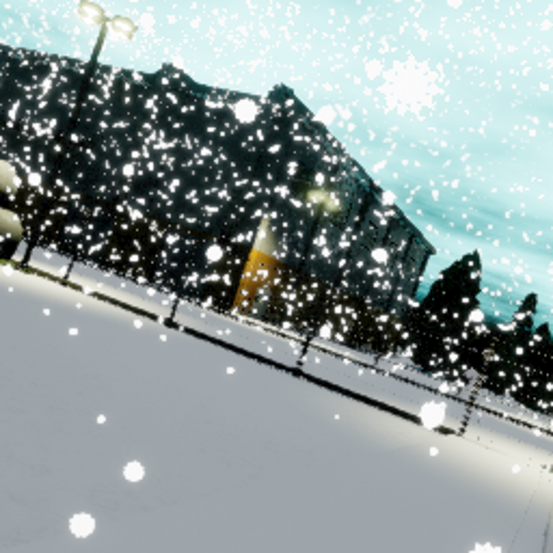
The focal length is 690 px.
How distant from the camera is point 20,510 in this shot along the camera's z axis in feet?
16.3

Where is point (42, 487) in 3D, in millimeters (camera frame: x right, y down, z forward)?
(-1925, 1739, 5544)

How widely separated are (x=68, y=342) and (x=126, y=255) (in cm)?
4169

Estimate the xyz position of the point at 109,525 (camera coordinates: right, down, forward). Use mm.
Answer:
(-1206, 1801, 4850)

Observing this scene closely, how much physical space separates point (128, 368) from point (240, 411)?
2268mm

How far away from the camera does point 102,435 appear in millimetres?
7679

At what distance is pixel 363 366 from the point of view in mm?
42951

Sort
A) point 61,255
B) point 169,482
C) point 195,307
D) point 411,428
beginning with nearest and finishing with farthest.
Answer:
point 169,482, point 411,428, point 195,307, point 61,255

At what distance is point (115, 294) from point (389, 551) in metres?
23.0

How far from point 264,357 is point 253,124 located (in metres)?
32.2

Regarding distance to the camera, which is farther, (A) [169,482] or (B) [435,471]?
(B) [435,471]

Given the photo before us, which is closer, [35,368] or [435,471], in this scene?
[35,368]

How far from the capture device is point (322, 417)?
48.7ft

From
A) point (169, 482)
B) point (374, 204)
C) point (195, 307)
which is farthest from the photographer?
point (374, 204)

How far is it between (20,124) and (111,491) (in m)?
59.0

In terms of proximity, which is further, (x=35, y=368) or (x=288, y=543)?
(x=35, y=368)

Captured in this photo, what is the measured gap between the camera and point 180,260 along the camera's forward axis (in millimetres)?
53070

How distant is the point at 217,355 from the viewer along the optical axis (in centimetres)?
2003

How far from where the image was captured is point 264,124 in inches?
1949

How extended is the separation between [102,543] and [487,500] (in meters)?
8.11

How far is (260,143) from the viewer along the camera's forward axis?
49.5 meters

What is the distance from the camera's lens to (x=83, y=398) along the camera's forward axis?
29.9ft

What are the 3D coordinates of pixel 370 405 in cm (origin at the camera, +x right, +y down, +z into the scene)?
(274, 386, 2029)
